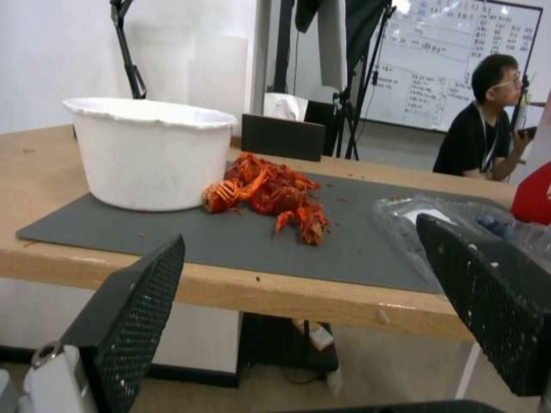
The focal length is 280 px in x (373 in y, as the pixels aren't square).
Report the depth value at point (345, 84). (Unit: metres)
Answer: 1.302m
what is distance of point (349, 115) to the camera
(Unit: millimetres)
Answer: 2025mm
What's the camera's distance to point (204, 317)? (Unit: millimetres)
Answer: 1048mm
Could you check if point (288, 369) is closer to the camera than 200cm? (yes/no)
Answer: Yes
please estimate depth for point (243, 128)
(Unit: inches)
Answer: 29.9in
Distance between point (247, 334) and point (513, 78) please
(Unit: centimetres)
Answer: 189.6cm
